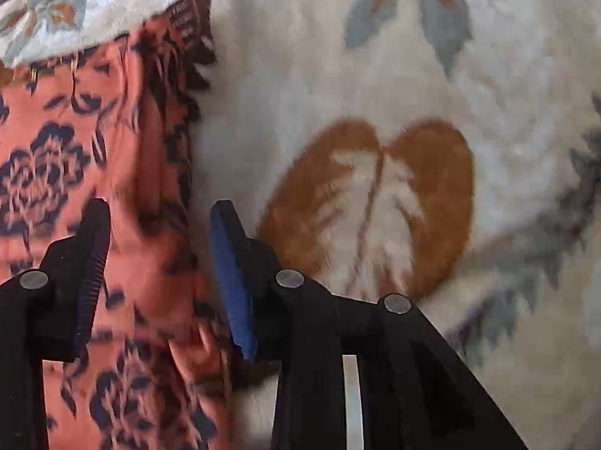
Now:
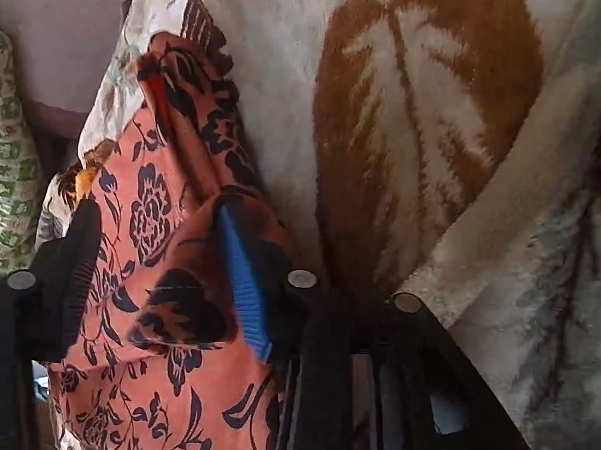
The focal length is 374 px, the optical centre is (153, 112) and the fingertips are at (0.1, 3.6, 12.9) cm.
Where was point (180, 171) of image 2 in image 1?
[134, 163]
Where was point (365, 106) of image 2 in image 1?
[328, 205]
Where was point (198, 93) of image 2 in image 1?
[171, 96]
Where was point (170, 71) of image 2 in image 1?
[162, 60]
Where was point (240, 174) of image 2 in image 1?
[183, 195]
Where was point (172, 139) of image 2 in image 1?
[140, 128]
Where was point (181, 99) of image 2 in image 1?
[161, 94]
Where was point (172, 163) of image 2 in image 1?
[131, 152]
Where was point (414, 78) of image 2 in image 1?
[375, 210]
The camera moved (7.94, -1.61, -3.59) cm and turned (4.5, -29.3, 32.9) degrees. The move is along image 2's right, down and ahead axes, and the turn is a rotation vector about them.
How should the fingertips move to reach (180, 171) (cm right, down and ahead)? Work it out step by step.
Same point in image 1: (134, 163)
Lens distortion: small
Without the rotation = (134, 163) rotated by (-4.5, 29.3, -32.9) degrees = (375, 144)
Disparity in x = 375 − 180 = 195 px
Pixels from centre = 375 − 153 = 222 px
Depth = (focal length × move right − pixels from centre × move ahead) ÷ disparity = (374 × 7.94 − 222 × (-3.59)) ÷ 195 = (2969.56 − (-796.98)) ÷ 195 = 3766.54 ÷ 195 = 19.3 cm
Right of the camera = (x − centre x) × depth ÷ focal length = (180 − 153) × 19.3 ÷ 374 = 1.4 cm
Down from the camera = (y − centre y) × depth ÷ focal length = (171 − 112) × 19.3 ÷ 374 = 3.0 cm
Offset = (right, down, depth) − fingertips = (1.4, 3.0, 19.3) − (0.1, 3.6, 12.9) = (1.3, -0.6, 6.4) cm
Between the fingers? no
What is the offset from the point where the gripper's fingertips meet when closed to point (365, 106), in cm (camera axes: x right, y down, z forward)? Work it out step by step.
Same point in image 1: (328, 205)
Lens distortion: noticeable, but triangulation still works here
Without the rotation = (328, 205) rotated by (-4.5, 29.3, -32.9) degrees = (728, 44)
Disparity in x = 728 − 365 = 363 px
Pixels from centre = 728 − 153 = 575 px
Depth = (focal length × move right − pixels from centre × move ahead) ÷ disparity = (374 × 7.94 − 575 × (-3.59)) ÷ 363 = (2969.56 − (-2064.25)) ÷ 363 = 5033.81 ÷ 363 = 13.9 cm
Right of the camera ≈ 8.9 cm
Down from the camera ≈ -0.3 cm
Offset = (right, down, depth) − fingertips = (8.9, -0.3, 13.9) − (0.1, 3.6, 12.9) = (8.8, -3.9, 1.0) cm
Between the fingers? no
